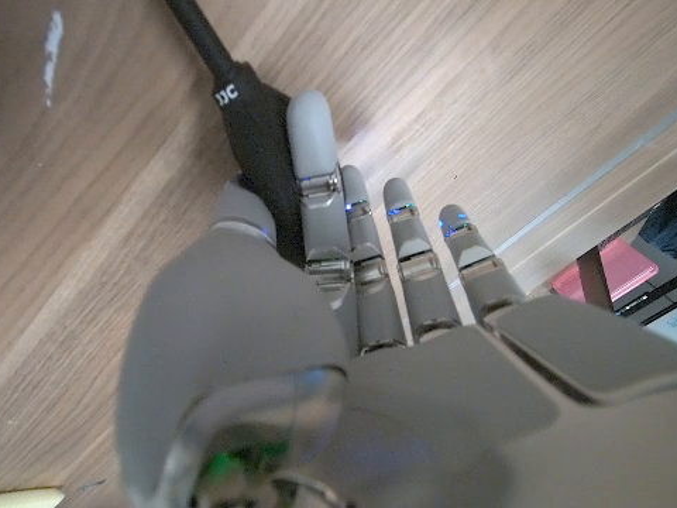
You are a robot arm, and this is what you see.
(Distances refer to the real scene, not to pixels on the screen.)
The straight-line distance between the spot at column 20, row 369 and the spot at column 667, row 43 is 48.7 cm.
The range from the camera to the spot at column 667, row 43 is 26.3 cm.
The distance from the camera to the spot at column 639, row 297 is 176.6 cm.
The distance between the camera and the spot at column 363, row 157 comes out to 19.3 cm.
